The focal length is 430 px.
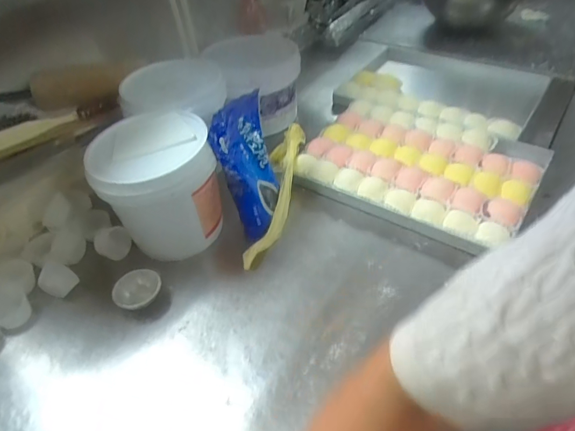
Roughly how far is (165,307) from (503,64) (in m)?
0.898

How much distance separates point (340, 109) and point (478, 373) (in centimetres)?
83.2

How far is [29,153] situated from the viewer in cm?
82.1

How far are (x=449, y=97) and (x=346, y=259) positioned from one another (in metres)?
0.558

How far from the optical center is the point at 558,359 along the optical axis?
214 millimetres

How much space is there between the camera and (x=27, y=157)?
2.690 ft

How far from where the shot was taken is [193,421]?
562 mm

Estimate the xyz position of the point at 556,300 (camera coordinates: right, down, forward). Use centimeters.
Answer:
(13.0, 4.1, 20.8)

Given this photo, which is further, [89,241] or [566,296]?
[89,241]

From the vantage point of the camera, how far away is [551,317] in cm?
21.1

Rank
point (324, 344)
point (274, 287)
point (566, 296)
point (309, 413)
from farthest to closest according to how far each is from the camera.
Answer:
point (274, 287) > point (324, 344) > point (309, 413) > point (566, 296)

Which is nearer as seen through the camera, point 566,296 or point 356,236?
point 566,296

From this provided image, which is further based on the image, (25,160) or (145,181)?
(25,160)

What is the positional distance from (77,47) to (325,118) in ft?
2.004

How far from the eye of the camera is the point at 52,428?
55.7 cm

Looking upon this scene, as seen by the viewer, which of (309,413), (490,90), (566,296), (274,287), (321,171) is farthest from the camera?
(490,90)

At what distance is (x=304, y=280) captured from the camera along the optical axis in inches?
27.12

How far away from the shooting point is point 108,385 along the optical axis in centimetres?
59.6

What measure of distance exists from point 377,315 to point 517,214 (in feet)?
0.939

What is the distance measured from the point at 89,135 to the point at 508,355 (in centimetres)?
82.7

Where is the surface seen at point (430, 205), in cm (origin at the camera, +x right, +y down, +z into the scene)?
(24.4, -1.7, 73.5)

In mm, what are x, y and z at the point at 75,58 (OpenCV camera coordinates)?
(-515, -381, 1045)

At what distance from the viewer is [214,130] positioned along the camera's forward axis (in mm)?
649
